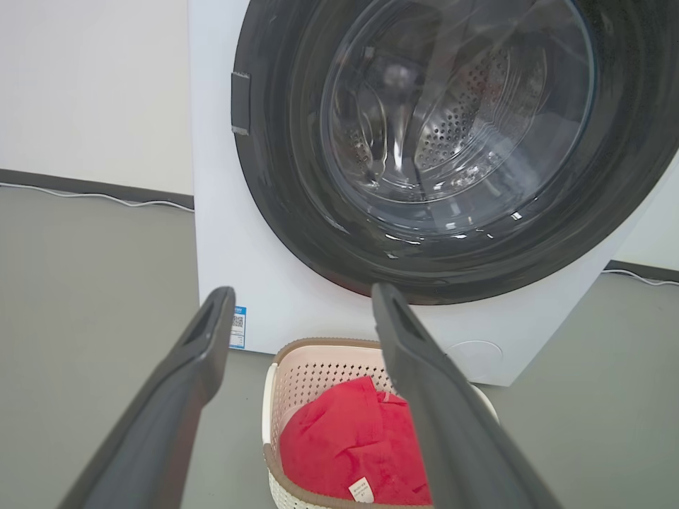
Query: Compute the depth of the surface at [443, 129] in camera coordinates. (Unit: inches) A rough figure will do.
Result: 20 in
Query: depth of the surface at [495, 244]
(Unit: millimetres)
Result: 522 mm
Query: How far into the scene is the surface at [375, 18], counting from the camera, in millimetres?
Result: 407 mm
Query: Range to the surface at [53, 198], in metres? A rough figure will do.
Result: 1.13 m
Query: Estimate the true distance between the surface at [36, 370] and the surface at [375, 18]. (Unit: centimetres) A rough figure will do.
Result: 79 cm
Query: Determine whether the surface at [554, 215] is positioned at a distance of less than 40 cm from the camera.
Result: no
